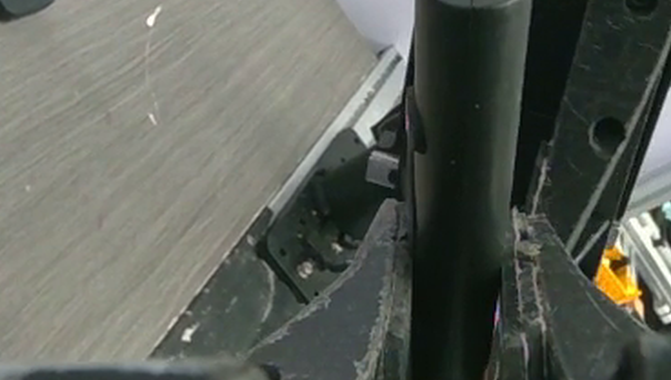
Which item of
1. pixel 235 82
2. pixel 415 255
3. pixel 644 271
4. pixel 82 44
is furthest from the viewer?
pixel 644 271

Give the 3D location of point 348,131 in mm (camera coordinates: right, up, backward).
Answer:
(14, 53, -710)

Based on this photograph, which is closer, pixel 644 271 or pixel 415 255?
pixel 415 255

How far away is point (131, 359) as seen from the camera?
443 mm

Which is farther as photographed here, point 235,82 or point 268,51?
point 268,51

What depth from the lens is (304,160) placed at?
65.0 cm

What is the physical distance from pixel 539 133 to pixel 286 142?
1.493 feet

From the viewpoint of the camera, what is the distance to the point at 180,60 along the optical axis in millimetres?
584

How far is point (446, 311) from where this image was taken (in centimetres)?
10.8

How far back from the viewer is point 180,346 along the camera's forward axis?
471mm

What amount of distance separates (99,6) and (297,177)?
0.191 meters

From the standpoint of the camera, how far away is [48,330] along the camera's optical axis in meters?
0.414

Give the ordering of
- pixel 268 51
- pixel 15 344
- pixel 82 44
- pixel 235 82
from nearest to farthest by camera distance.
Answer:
pixel 15 344 → pixel 82 44 → pixel 235 82 → pixel 268 51

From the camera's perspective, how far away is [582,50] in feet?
0.564

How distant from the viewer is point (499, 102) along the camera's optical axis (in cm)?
8.6

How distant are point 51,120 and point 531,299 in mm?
418

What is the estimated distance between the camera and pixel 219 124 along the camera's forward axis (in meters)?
0.584

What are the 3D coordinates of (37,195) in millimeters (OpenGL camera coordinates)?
(-150, -1, -442)

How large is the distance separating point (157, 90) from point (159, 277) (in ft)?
0.447

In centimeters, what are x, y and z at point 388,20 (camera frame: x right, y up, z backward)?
(5.9, 18.7, -85.8)

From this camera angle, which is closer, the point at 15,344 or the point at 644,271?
the point at 15,344

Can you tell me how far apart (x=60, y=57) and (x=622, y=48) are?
0.398 metres

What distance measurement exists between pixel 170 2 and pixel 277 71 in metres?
0.112
